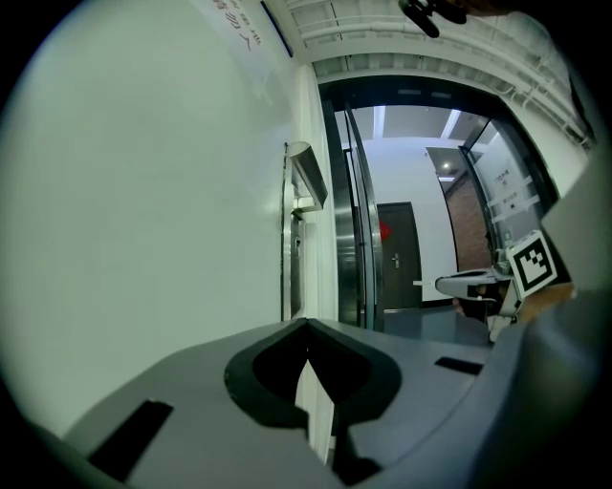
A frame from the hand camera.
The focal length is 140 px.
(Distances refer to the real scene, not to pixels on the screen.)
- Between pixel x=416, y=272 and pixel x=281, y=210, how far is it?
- approx. 356.7 centimeters
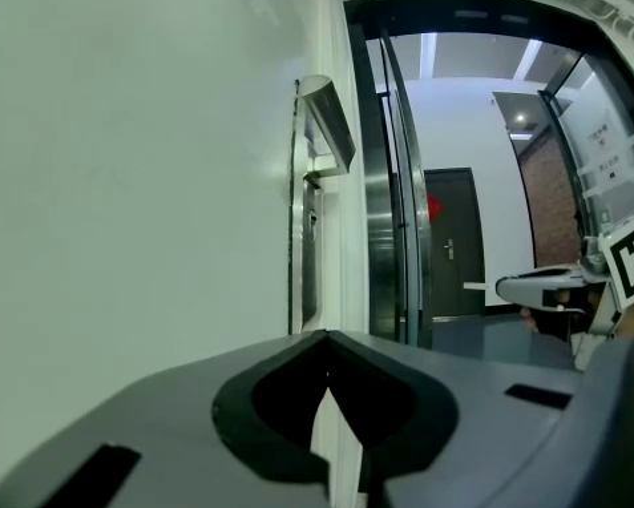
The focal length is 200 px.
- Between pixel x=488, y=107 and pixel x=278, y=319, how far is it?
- approx. 495.7 centimeters
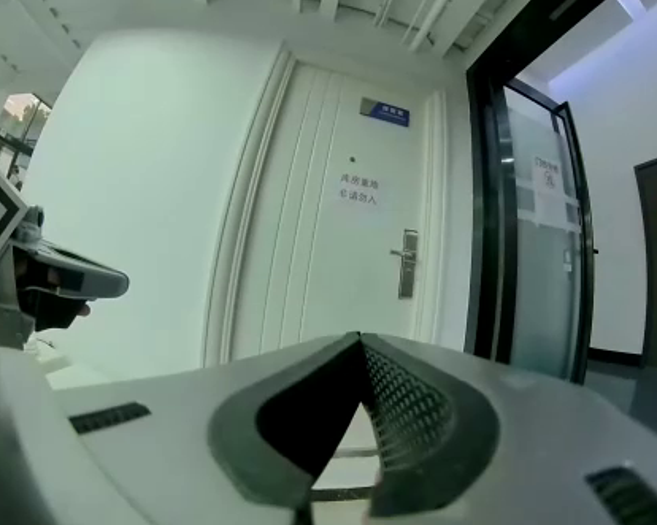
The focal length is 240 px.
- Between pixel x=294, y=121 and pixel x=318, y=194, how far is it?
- approx. 41.5 centimeters
